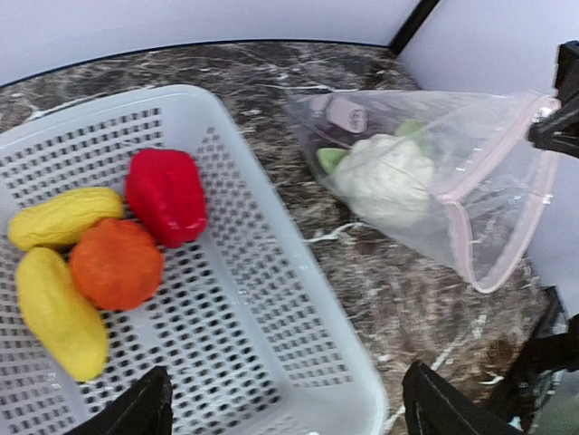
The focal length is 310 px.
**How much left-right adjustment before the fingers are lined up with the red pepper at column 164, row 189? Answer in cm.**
10.5 centimetres left

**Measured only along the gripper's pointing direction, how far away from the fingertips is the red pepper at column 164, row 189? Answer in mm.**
About 179 millimetres

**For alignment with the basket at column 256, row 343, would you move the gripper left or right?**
Left

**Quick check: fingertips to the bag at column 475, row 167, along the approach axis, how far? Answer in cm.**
About 7.7 centimetres

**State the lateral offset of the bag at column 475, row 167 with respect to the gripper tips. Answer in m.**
0.099 metres right

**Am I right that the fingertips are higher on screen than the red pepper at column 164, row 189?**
No

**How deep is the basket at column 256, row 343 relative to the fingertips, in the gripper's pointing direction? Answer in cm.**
About 14.6 centimetres

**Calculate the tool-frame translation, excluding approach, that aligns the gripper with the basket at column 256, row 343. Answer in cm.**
2.8 centimetres left / 13.7 centimetres down

